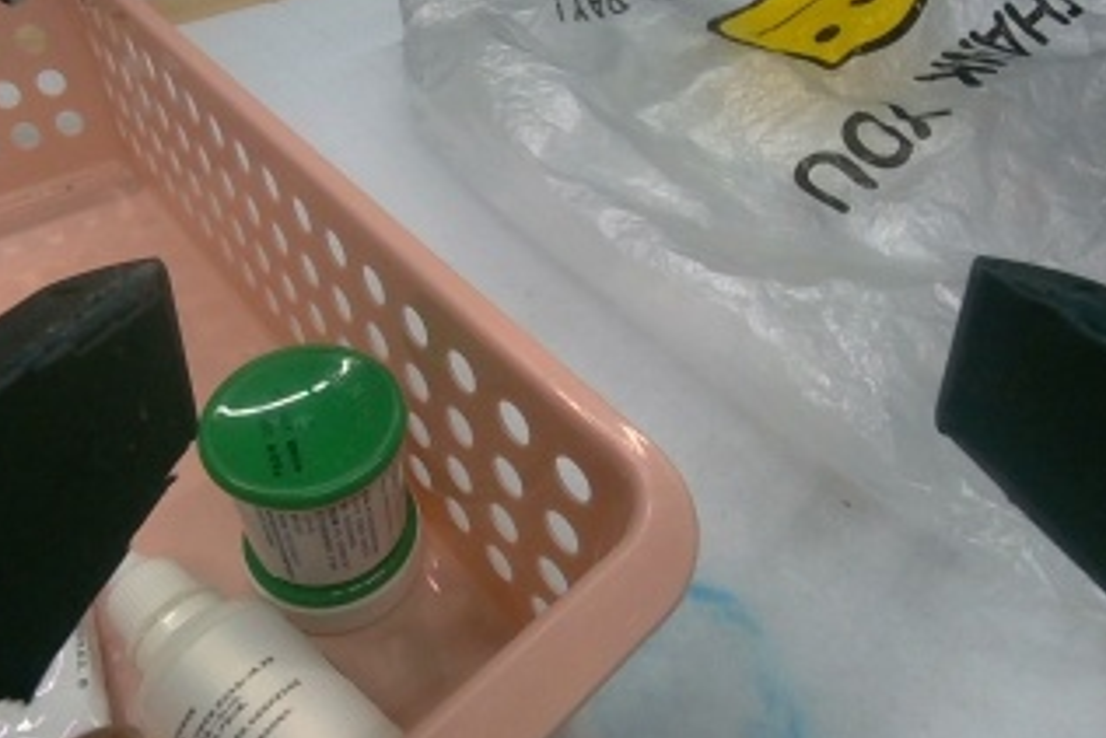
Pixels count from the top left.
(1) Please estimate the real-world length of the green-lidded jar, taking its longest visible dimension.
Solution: The longest visible dimension of the green-lidded jar is 6.3 centimeters.
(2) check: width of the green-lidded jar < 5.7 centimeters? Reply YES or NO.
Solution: YES.
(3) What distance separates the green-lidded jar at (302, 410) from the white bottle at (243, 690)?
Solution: The distance separating the green-lidded jar at (302, 410) and the white bottle at (243, 690) is roughly 5.1 centimeters.
